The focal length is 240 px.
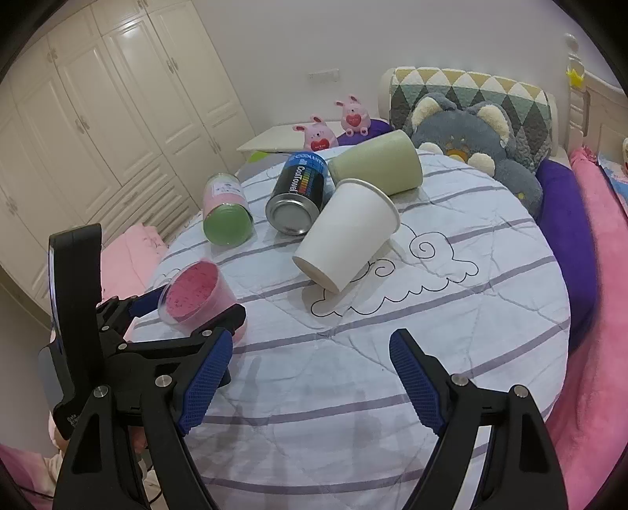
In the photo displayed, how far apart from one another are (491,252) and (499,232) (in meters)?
0.04

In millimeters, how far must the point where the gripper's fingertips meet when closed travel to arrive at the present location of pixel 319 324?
82

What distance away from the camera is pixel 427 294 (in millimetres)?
192

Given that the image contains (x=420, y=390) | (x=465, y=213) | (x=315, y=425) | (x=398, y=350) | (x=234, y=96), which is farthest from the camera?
(x=234, y=96)

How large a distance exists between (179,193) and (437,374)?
2046 mm

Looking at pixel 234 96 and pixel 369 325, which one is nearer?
pixel 369 325

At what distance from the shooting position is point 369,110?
1.10 m

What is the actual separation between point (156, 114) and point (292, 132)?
1.07 metres

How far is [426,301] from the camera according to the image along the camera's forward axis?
0.19m

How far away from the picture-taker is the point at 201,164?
1.73m

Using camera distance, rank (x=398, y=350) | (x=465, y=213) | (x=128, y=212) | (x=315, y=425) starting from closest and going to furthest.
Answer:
(x=398, y=350), (x=315, y=425), (x=465, y=213), (x=128, y=212)

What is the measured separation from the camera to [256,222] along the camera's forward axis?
0.34 m

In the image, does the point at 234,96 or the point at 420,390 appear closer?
the point at 420,390

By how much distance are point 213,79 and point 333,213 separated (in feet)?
6.94

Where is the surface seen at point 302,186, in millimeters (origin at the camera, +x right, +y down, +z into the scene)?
(-8, -93, 264)

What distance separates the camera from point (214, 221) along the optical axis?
0.947 feet

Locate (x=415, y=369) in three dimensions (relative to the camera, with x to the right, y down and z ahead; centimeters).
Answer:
(4.3, 4.1, 8.6)

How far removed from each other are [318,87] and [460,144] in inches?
39.97

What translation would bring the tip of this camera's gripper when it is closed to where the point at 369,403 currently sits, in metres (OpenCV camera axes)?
(0.041, 0.060, 0.021)

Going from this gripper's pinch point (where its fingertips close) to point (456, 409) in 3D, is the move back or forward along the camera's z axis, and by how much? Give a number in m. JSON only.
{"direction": "back", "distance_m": 0.071}

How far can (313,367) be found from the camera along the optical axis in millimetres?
184

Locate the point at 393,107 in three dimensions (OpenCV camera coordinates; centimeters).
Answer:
(35.0, -67.1, 80.1)

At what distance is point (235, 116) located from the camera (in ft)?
5.69

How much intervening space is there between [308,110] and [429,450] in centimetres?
173.6

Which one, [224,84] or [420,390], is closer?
[420,390]

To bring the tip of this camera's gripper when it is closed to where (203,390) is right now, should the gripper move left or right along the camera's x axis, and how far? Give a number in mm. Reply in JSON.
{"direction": "left", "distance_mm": 43}

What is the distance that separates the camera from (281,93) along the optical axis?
4.519 feet
